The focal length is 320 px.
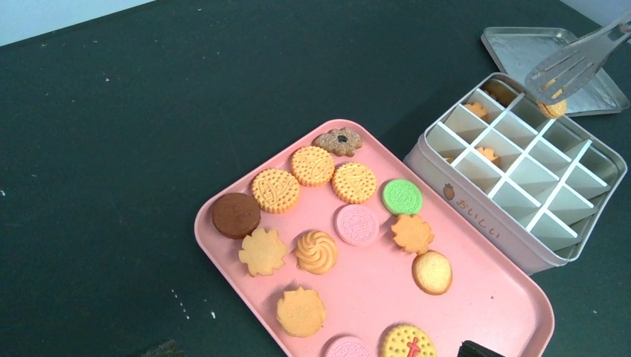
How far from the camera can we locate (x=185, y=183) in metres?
0.325

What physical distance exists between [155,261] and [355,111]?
0.275 meters

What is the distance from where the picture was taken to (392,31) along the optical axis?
0.499 meters

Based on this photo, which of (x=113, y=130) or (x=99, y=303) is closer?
(x=99, y=303)

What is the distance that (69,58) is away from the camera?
1.249 feet

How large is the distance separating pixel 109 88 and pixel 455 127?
40.5 cm

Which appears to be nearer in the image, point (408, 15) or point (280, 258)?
point (280, 258)

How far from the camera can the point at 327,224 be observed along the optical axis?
0.323m

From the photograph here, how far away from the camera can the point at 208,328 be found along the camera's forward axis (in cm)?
26.6

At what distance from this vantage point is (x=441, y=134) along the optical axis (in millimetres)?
355

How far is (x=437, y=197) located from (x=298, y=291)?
0.591 ft

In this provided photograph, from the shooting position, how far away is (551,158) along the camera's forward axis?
0.358 meters

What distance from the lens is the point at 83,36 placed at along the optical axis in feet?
1.314

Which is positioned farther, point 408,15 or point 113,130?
point 408,15

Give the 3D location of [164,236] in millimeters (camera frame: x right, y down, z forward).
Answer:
(-141, 52, 296)

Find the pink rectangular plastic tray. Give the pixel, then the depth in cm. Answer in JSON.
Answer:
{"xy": [476, 297], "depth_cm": 31.0}

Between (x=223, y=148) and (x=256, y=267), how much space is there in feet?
0.461

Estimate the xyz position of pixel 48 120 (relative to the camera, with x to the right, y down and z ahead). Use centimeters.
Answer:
(-28.4, -6.4, 33.7)
